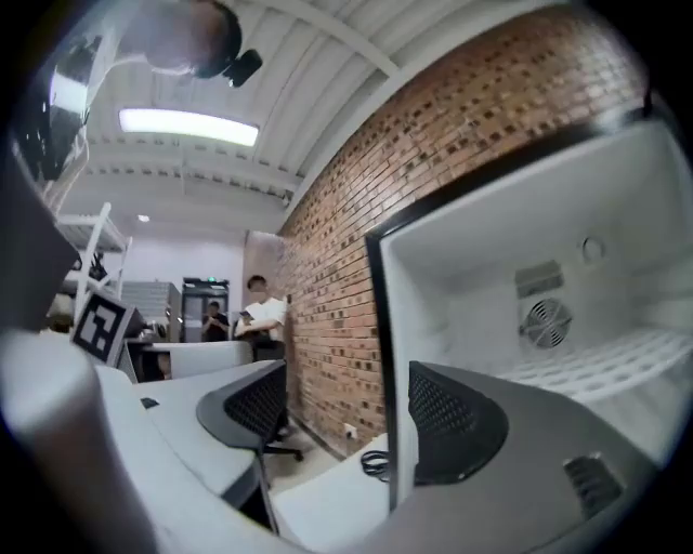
Q1. Estimate the real-world distance between the spot at pixel [301, 201] and the spot at pixel [391, 186]. Use centimetres.
A1. approx. 124.5 centimetres

Q2. What is the depth value of the spot at pixel [335, 398] in centimetres?
A2. approx. 100.0 centimetres

Q3. Is the separation between the person at [264, 307] and the camera under 200 centimetres? Answer yes or no.
A3. yes

